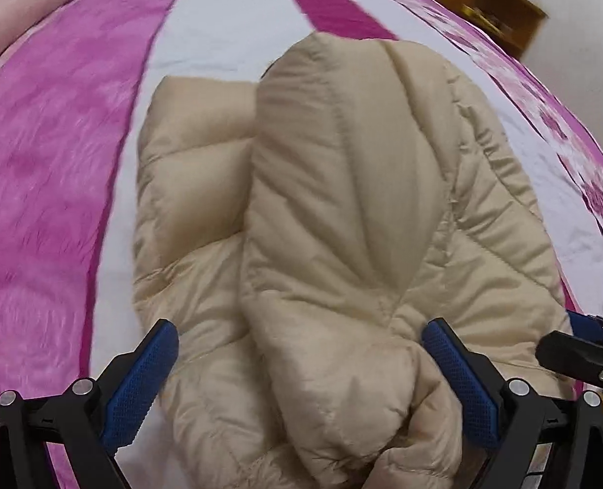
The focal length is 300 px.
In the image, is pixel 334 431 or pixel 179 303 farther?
pixel 179 303

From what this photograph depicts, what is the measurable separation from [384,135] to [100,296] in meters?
0.202

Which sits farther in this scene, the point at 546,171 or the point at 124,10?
the point at 124,10

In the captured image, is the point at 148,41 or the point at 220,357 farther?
the point at 148,41

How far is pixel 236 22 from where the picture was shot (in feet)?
1.427

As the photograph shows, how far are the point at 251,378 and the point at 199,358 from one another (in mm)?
23

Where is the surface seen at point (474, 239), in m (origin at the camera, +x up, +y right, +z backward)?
(0.002, 0.081, -0.127)

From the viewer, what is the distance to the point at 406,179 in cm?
11.6

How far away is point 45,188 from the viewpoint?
0.215 m

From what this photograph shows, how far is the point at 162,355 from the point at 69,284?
5.94 inches

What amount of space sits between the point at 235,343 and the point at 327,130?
9.0cm

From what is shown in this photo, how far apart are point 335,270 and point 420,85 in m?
0.097

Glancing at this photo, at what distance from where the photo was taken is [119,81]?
0.310 meters

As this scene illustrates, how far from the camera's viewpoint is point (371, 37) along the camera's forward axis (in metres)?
0.480

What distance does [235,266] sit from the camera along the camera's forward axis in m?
0.125

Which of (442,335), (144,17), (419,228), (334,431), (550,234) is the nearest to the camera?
(334,431)

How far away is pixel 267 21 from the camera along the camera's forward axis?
45.3 cm

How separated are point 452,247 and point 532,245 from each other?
5.2 centimetres

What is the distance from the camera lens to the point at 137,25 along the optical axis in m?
0.408

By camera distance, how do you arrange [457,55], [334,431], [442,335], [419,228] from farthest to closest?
[457,55]
[419,228]
[442,335]
[334,431]

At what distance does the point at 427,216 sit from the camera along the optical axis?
0.391 feet

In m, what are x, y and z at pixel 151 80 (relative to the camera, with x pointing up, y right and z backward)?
(0.213, -0.194, -0.318)

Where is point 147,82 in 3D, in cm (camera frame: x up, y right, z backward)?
(20.7, -19.6, -31.4)
